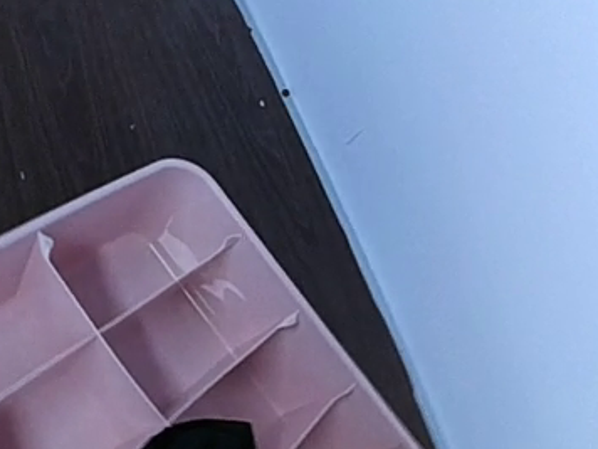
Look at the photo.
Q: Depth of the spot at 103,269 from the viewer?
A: about 36.7 cm
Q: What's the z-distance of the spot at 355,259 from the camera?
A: about 54.2 cm
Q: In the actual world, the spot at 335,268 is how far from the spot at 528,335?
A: about 18.4 cm
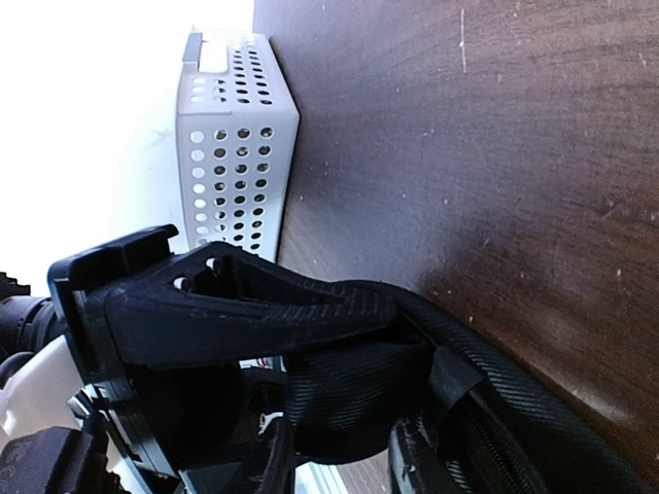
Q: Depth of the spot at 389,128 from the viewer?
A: about 11.8 cm
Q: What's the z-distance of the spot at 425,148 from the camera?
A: about 9.9 cm
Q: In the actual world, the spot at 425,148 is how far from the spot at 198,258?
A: about 8.6 cm
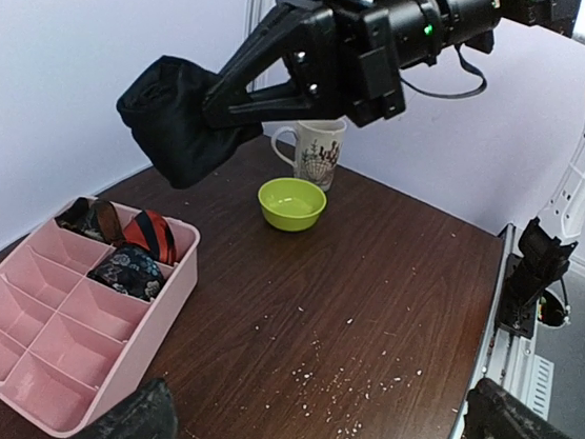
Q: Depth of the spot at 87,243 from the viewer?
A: about 43.6 cm
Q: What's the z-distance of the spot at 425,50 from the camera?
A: about 18.4 cm
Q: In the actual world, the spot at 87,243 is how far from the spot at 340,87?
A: about 41.3 cm
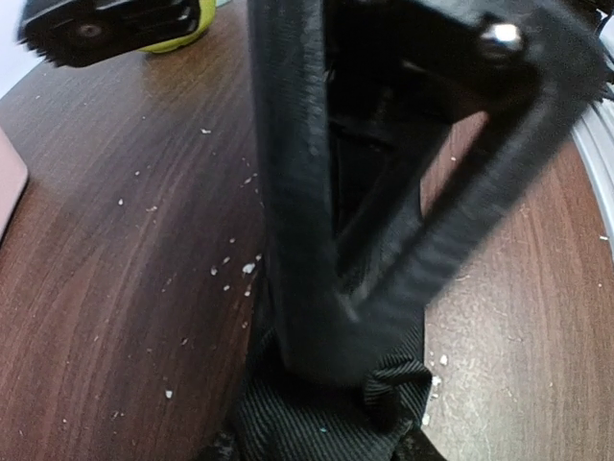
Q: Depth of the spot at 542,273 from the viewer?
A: about 12.4 cm
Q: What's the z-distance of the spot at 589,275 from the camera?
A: about 12.1 cm
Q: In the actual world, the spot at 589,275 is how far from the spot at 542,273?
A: about 3.2 cm
